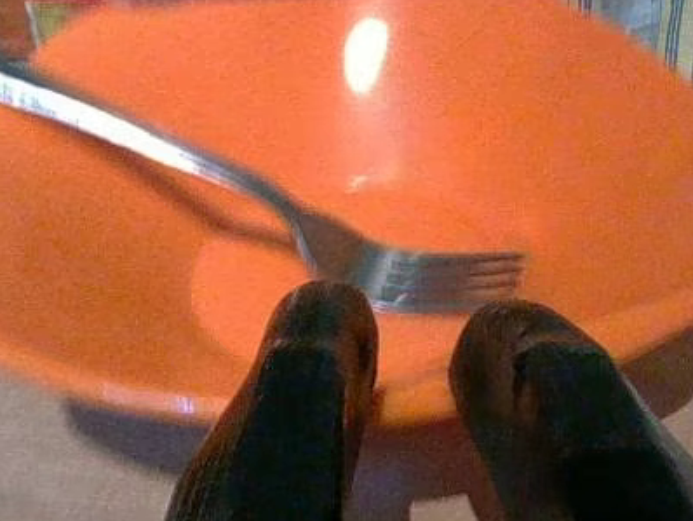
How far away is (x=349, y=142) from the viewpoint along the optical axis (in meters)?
0.244

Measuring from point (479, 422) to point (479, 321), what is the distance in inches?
0.55

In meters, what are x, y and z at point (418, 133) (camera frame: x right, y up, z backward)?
(0.025, 0.044, -0.246)

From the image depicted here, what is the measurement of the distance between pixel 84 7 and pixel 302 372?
32.6 centimetres

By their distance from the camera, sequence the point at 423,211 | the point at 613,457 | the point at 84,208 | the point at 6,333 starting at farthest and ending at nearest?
the point at 423,211 > the point at 84,208 > the point at 6,333 > the point at 613,457

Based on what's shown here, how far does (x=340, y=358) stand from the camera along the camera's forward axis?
7.9 centimetres

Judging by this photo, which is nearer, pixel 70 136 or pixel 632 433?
pixel 632 433

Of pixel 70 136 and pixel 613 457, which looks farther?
pixel 70 136

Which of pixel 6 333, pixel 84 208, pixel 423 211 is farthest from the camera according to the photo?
pixel 423 211

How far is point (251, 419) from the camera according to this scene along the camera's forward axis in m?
0.067

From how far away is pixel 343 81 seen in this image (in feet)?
0.826

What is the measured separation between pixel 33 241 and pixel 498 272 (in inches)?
4.74

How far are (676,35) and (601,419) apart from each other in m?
0.299

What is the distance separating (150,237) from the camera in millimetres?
196

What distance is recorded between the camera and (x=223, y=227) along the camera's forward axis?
213mm

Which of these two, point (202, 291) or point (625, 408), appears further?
point (202, 291)

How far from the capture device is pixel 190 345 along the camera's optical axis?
17.5 cm

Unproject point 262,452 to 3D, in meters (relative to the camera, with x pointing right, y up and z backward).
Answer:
(-0.008, -0.017, -0.063)

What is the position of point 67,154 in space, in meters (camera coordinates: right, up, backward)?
(-0.076, 0.029, -0.194)

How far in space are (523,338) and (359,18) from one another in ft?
0.665

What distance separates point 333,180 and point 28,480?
0.427 ft

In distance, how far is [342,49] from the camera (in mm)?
256

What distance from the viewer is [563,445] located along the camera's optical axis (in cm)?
6.5
